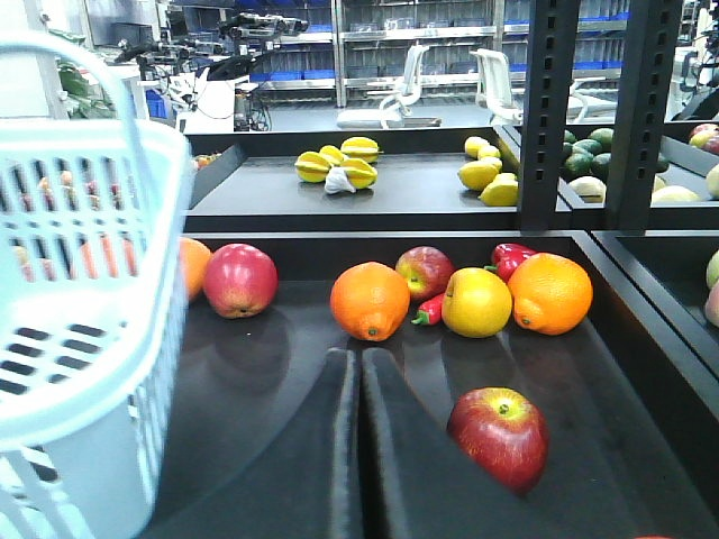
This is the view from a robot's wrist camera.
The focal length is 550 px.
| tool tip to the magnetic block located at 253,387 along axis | Magnetic block not found |
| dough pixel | Dough not found |
